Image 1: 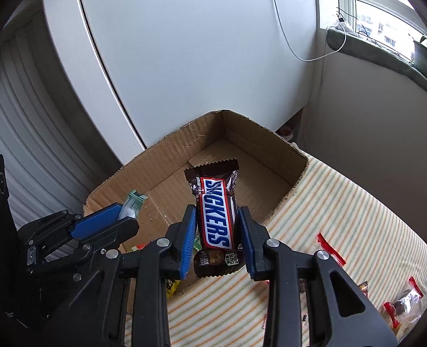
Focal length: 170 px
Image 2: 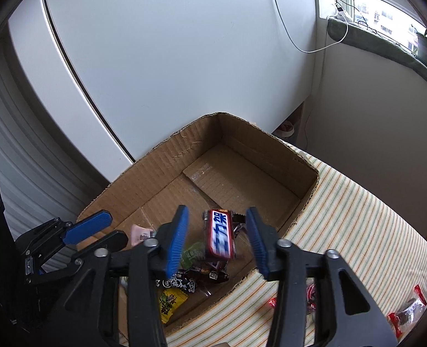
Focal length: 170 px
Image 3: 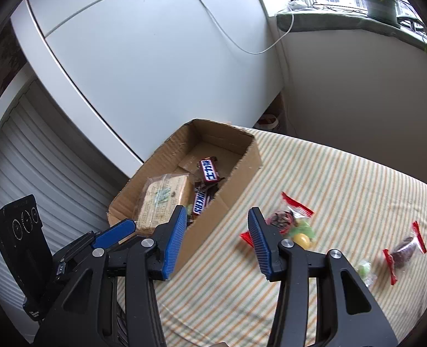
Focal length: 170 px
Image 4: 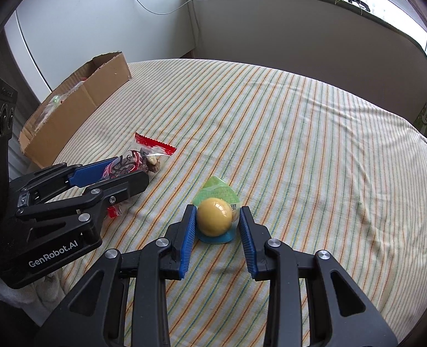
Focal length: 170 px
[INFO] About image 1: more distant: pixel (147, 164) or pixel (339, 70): pixel (339, 70)
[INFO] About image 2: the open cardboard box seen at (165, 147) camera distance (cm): 20.2
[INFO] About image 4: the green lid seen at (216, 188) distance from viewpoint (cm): 11.4
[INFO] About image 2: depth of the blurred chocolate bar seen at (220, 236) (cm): 15.1
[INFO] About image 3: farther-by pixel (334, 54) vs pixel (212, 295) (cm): 15.6
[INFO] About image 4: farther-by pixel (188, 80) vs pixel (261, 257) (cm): 14.2
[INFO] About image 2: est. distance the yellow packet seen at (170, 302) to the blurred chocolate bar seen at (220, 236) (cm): 9.3
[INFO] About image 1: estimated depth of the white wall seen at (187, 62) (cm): 18.5
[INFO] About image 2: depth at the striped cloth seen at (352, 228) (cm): 14.7
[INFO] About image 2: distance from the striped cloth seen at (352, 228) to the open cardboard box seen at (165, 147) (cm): 25.5
